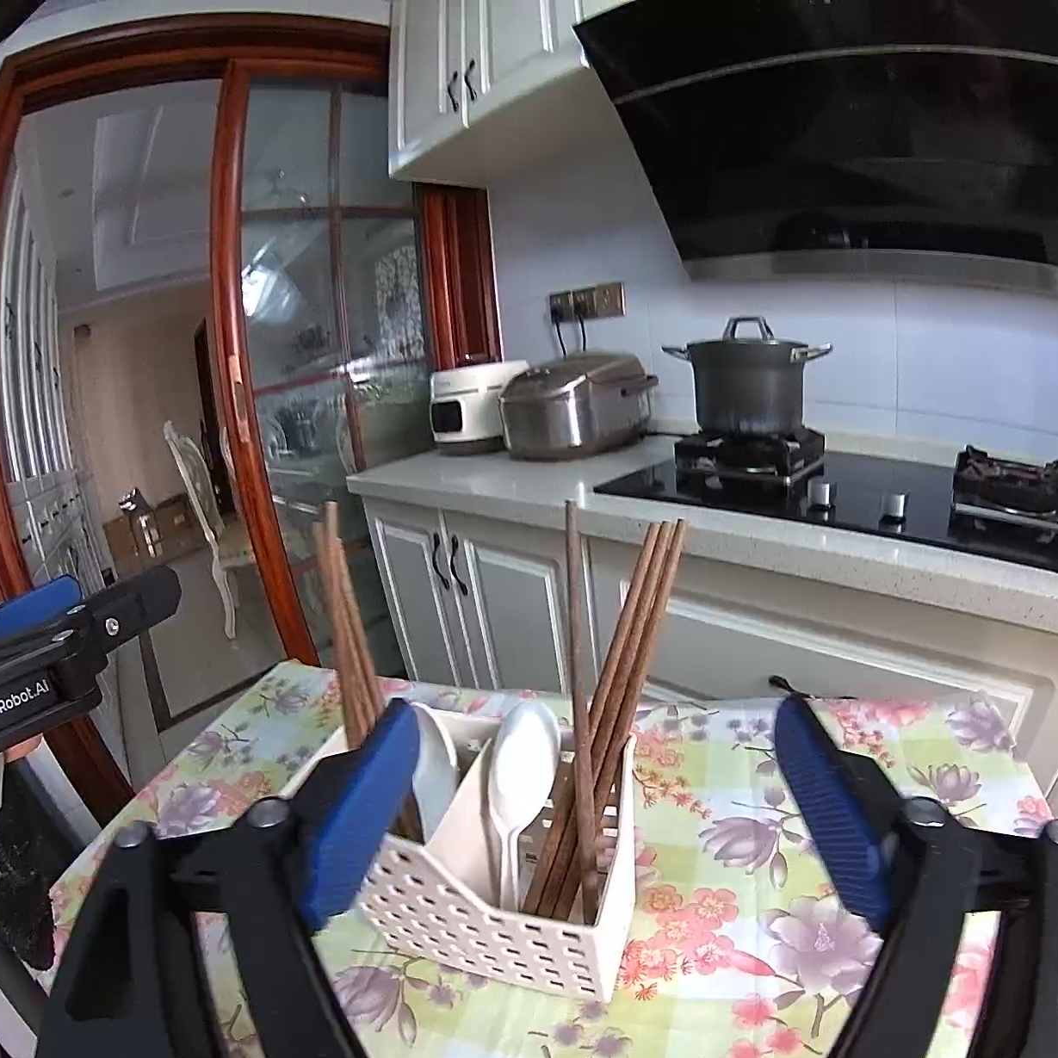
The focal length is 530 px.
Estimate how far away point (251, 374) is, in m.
1.09
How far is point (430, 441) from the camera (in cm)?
164.2
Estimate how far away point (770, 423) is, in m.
0.80
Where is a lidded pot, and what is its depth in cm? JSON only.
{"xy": [747, 378], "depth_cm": 77.7}
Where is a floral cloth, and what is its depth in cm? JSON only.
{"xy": [769, 962], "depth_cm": 23.5}
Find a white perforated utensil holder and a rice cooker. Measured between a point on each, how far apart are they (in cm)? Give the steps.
White perforated utensil holder: at (499, 919), depth ≈ 19.6 cm
Rice cooker: at (575, 403), depth ≈ 104.6 cm
Difference across the image ≈ 49.2 cm
Depth difference = 104.6 - 19.6 = 85.0 cm
Distance = √(difference across the image² + depth difference²) = √(49.2² + 85.0²) = 98.2 cm
